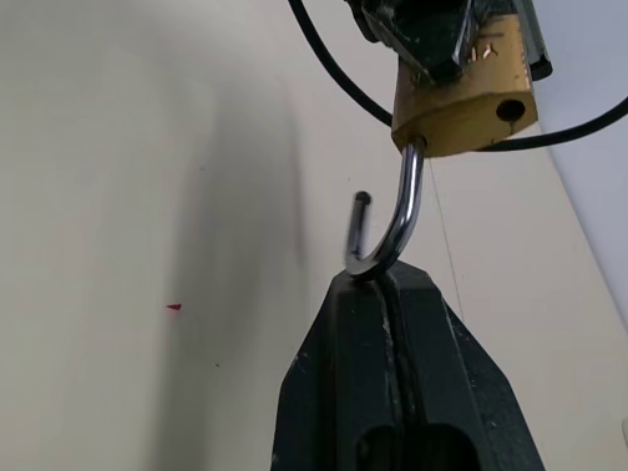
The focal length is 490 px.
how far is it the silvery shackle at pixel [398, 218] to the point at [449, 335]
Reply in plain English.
From the silvery shackle at pixel [398, 218] to the point at [449, 335] it is 0.9 in.
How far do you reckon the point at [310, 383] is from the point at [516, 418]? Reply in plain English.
Straight-line distance, the point at [310, 383] to the point at [516, 418]: 1.1 in.
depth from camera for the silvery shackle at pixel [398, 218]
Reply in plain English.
From where the picture was taken, the silvery shackle at pixel [398, 218] is about 3.3 in away.
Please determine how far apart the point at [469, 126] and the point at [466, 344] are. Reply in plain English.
A string stretched from the point at [469, 126] to the point at [466, 344] would measure 1.7 in.
